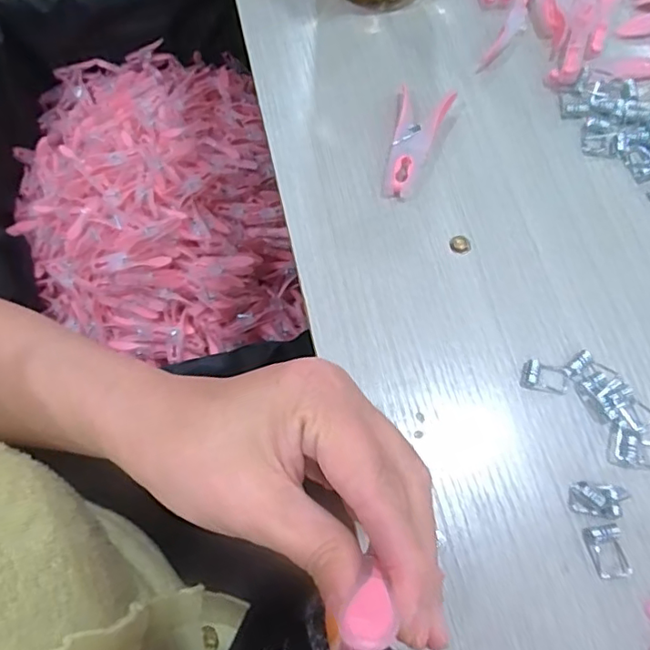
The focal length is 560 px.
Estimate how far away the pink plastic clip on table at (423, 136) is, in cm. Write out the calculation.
Endpoints: (407, 89), (387, 197)
Actual size: about 6.7 cm
Apparent size = sqrt((407 - 387)^2 + (197 - 89)^2) = 110 px
Depth = focal length * actual size / apparent size = 560 * 6.7 / 110 = 34.1 cm
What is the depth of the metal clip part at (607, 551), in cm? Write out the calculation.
Endpoints: (598, 525), (614, 579)
Actual size: about 2.6 cm
Apparent size = sqrt((614 - 598)^2 + (579 - 525)^2) = 56 px
Depth = focal length * actual size / apparent size = 560 * 2.6 / 56 = 26.0 cm
